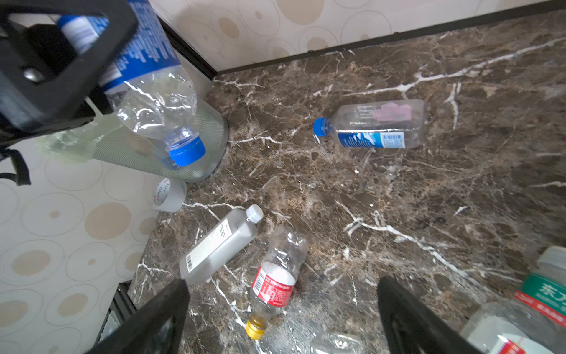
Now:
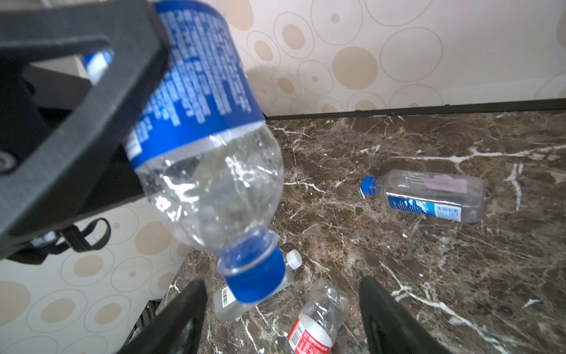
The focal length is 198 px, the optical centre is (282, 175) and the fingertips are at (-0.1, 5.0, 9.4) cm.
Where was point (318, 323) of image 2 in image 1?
[281, 266]
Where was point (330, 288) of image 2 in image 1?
[290, 233]
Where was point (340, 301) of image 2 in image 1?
[299, 243]
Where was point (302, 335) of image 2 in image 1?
[264, 280]
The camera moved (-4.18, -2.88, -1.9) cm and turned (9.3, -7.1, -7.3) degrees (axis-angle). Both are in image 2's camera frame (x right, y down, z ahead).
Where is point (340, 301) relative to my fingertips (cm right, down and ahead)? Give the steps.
Same point in image 1: (299, 243)
Lens distortion: small
Corrected for the turn = (299, 243) rotated by (-9.3, 7.1, 7.3) degrees = (314, 286)
Shift in x = 314 - 340 = -26 px
Pixels from centre = 314 - 282 = 32 px
Depth = (focal length * move right - pixels from centre * move ahead) / shift = (198 * (-4.18) - 32 * (-1.9)) / (-26) = (-827.64 - (-60.8)) / (-26) = -766.84 / (-26) = 29.5 cm
Right of the camera: about 8.5 cm
Down from the camera: about 17.6 cm
From the fingertips = (right, down, depth) - fingertips = (8.5, 17.6, 29.5) - (-0.1, 5.0, 9.4) = (8.6, 12.6, 20.1) cm
Would closing now pinch that exact spot? no
